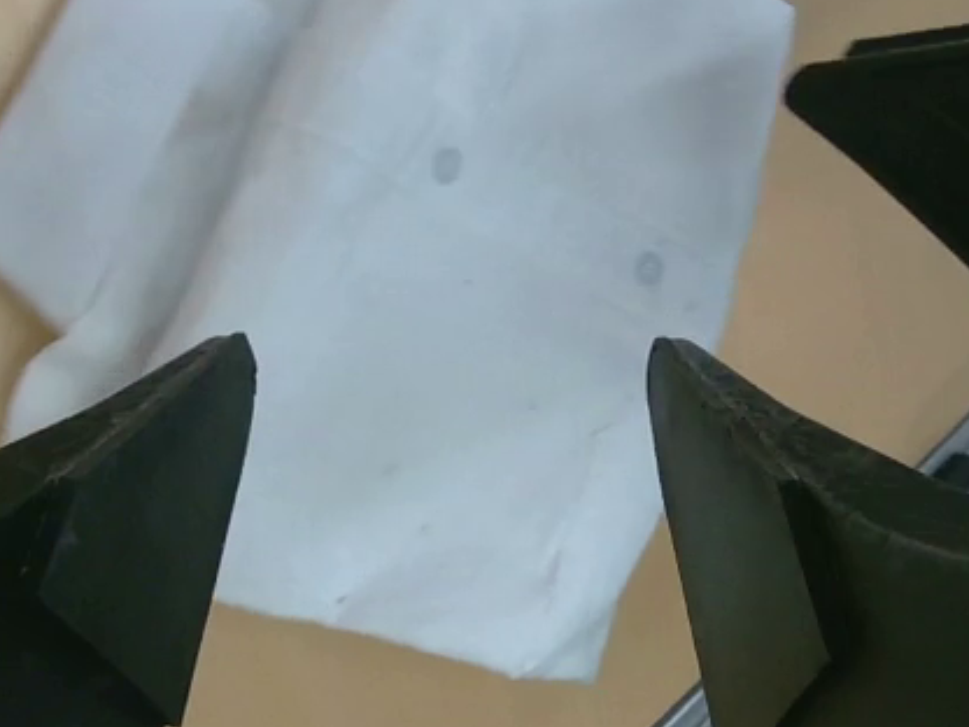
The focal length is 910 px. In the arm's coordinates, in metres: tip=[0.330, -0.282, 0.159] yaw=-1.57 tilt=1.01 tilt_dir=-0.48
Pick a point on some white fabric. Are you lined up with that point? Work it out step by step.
White fabric: at (397, 96)
Spot straight below the gripper: (191, 301)
Gap right in the image ≈ 0.062 m
Gap up in the image ≈ 0.059 m
Image right, in the arm's axes = (cos(yaw), sin(yaw)) = (cos(-1.57), sin(-1.57)) = (0.001, -1.000)
Image up, in the arm's axes = (-sin(yaw), cos(yaw)) = (1.000, 0.001)
Move = gap right × image right + gap up × image up = 0.062 × (0.001, -1.000) + 0.059 × (1.000, 0.001) = (0.059, -0.062) m
Target = tip + move = (0.330, -0.282) + (0.059, -0.062) = (0.389, -0.344) m
Length of the move = √(0.059² + (-0.062)²) = 0.086 m
Lined up (within 0.02 m)? 0.086 ≥ 0.02, so no
